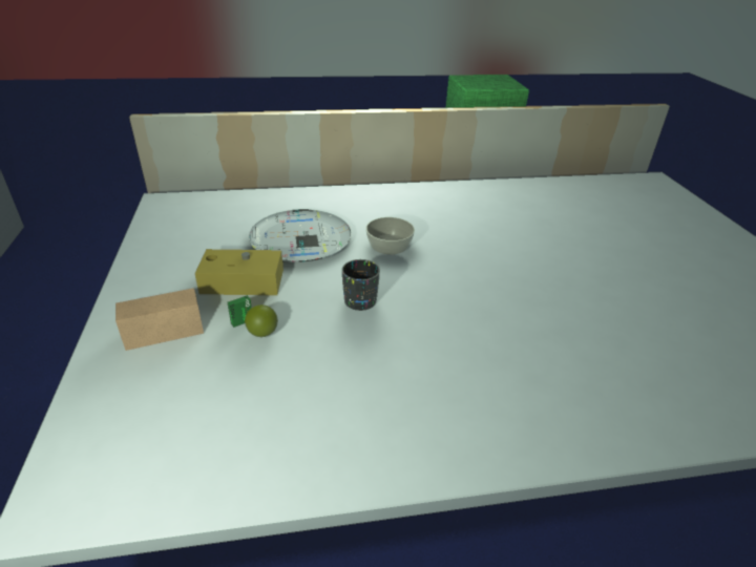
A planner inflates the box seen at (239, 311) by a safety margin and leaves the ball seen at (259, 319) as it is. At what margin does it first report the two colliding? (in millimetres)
13
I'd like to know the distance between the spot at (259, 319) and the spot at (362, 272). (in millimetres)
231
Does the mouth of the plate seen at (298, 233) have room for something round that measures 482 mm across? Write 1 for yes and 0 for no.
0
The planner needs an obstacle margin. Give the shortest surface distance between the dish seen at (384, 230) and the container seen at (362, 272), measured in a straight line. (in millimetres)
131
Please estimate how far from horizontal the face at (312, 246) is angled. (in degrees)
0
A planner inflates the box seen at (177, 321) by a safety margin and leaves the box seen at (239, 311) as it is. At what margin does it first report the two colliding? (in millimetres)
49
